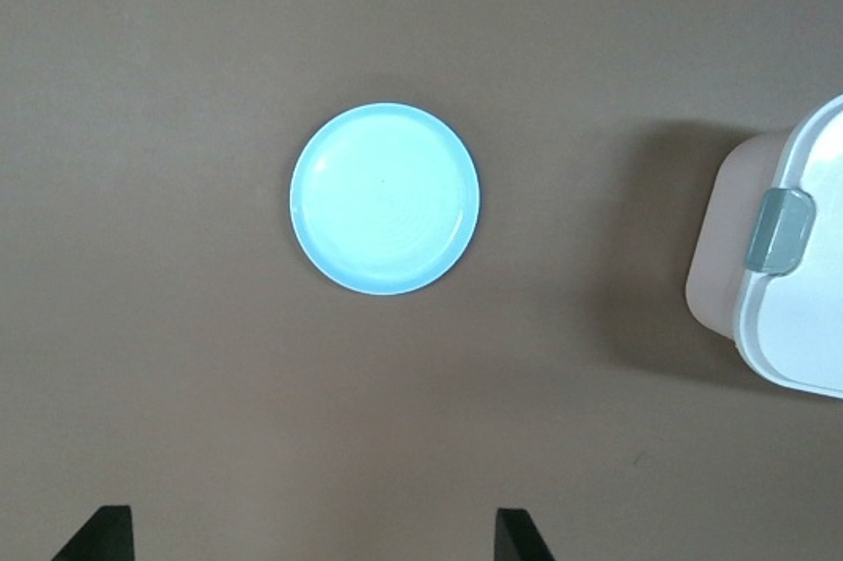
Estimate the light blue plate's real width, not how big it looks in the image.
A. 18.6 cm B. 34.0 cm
A
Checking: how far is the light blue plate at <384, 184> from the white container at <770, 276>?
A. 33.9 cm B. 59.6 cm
A
